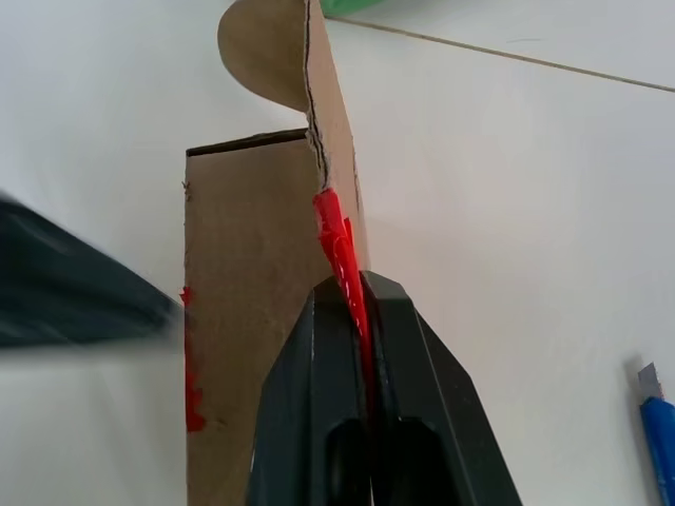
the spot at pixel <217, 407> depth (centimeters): 11.1
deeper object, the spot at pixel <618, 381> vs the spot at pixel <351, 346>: spot at pixel <618, 381>
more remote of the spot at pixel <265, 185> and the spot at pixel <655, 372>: spot at pixel <655, 372>
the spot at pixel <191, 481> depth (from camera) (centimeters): 10.8
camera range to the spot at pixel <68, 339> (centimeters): 8.8
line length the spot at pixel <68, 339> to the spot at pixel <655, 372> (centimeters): 23.5
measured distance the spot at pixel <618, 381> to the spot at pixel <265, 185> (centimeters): 18.7
